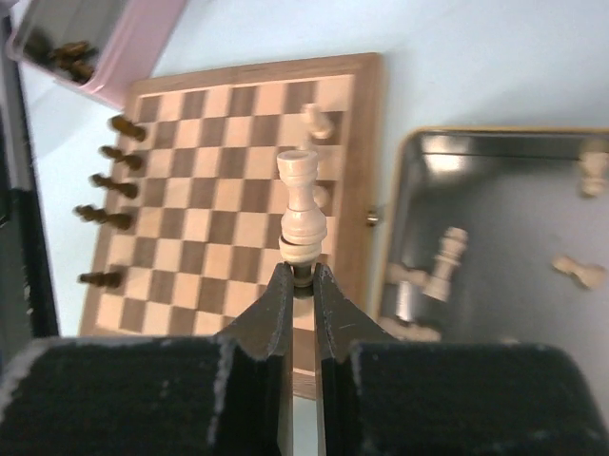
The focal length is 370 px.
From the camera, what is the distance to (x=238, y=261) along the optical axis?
324 mm

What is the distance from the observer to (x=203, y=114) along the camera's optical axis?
367 mm

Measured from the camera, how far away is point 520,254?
267 mm

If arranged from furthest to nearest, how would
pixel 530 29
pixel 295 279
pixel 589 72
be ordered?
1. pixel 530 29
2. pixel 589 72
3. pixel 295 279

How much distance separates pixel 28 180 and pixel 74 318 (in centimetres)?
22.5

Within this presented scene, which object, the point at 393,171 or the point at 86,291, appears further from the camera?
the point at 86,291

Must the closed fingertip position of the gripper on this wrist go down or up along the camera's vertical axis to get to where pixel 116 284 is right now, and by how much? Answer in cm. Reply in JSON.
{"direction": "down", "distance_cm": 3.7}

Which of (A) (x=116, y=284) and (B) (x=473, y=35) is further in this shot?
(A) (x=116, y=284)

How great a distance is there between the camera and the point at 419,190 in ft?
0.981

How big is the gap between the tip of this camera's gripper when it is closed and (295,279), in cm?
1.5

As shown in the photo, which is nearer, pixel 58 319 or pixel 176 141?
pixel 176 141

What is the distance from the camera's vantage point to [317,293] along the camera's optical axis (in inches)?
4.30

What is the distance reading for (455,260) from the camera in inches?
10.60

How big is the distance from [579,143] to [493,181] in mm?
59

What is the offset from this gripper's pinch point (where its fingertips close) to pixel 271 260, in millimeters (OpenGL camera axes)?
(-30, -9, -164)

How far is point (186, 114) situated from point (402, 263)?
25.7 cm

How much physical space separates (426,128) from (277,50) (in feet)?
0.669

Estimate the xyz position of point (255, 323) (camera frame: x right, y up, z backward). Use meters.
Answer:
(-0.012, -0.022, -0.087)

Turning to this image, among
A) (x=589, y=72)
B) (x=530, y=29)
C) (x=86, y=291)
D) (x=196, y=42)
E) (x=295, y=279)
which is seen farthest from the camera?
(x=196, y=42)

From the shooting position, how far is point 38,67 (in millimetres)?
453

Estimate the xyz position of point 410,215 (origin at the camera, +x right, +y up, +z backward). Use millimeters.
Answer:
(82, 12, -298)

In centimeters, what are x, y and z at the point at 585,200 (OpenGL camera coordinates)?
(19.4, 2.0, -25.8)

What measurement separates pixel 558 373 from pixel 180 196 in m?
0.361

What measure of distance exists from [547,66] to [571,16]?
0.139ft

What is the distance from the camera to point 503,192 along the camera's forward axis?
0.912 feet

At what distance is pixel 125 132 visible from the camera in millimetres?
373

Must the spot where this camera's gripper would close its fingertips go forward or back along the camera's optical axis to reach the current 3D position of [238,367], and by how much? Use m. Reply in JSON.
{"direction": "back", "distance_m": 0.110}
